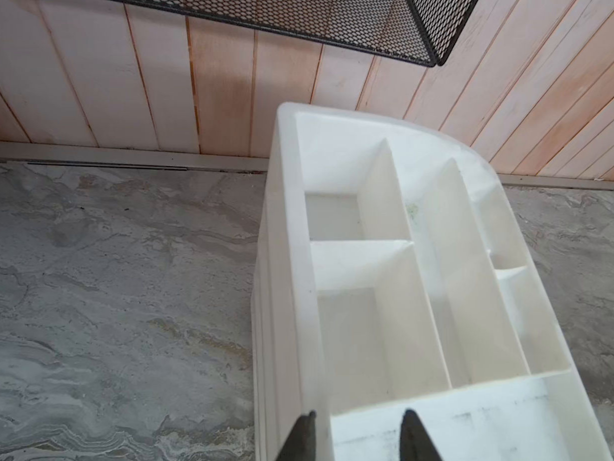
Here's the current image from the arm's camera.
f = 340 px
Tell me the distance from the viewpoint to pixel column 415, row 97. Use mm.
I'd say 448 mm.
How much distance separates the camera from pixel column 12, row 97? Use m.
0.408 m or so.
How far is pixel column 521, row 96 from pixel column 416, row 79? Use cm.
They're about 17.5 cm apart.
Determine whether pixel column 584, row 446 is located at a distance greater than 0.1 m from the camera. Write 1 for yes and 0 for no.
1
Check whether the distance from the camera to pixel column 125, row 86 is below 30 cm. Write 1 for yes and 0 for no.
0
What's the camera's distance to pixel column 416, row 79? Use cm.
Roughly 42.6 cm from the viewpoint.
